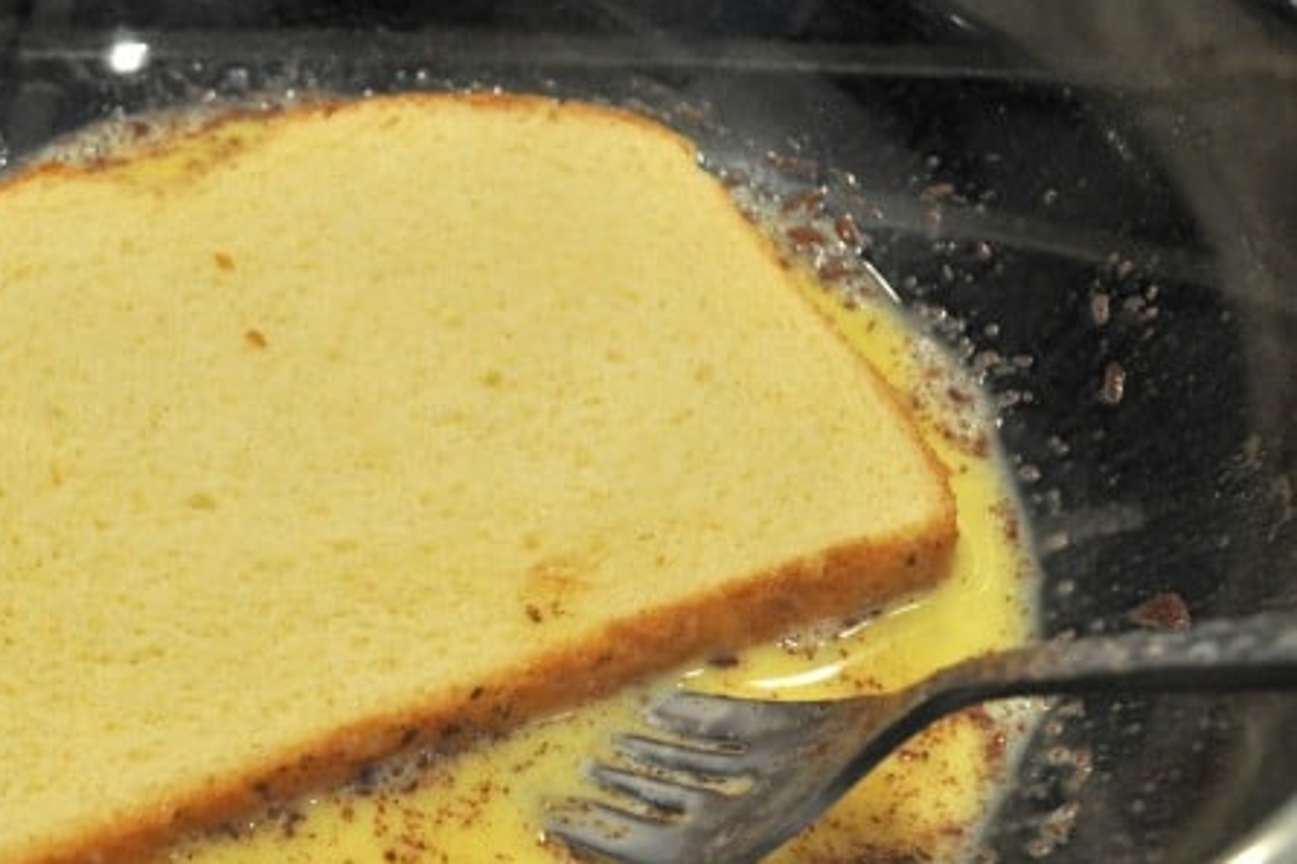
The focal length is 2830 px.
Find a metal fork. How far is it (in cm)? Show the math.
Position in the image: (830, 746)
Opposite edges: (545, 827), (1295, 618)
Size in the image = √((1295 − 545)² + (827 − 618)²) = 779 px
True size ≈ 7.5 cm
Depth = focal length × true size ÷ size in the image = 2830 × 7.5 ÷ 779 = 27.2 cm
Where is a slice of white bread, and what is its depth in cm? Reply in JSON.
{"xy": [295, 464], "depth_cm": 30.0}
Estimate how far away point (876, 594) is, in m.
0.298
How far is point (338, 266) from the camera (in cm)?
32.2
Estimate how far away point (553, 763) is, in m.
0.284
